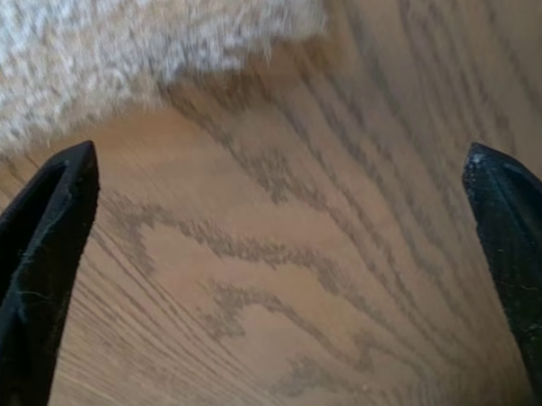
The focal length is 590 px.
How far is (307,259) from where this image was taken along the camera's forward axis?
0.272 metres

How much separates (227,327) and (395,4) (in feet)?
0.640

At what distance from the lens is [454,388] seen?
16.76 inches

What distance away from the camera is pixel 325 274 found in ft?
0.937

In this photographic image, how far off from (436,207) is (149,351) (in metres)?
0.171

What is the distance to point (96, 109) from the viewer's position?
179 millimetres

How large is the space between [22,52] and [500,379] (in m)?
0.394

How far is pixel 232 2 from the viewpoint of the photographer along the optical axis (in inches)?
6.14

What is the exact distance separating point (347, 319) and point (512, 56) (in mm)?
176

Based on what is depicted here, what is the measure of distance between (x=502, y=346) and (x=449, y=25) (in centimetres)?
26.5

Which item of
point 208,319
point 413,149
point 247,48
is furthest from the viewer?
point 208,319

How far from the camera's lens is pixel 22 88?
0.540 feet

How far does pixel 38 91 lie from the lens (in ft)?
0.548

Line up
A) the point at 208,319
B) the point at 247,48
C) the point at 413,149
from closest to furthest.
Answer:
the point at 247,48 → the point at 413,149 → the point at 208,319

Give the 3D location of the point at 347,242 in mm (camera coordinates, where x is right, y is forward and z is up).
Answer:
(34, 266, -18)

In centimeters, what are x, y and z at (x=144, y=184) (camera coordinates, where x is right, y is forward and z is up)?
(-4.8, 21.4, 0.7)

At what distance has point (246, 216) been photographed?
240 mm

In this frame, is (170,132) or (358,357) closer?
(170,132)

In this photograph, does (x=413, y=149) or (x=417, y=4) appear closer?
(x=417, y=4)

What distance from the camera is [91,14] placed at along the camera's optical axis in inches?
5.88

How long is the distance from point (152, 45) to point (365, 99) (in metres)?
0.077

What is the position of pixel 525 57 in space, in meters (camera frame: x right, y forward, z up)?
(0.085, 0.198, 0.048)

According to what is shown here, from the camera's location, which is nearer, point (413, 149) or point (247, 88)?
point (247, 88)
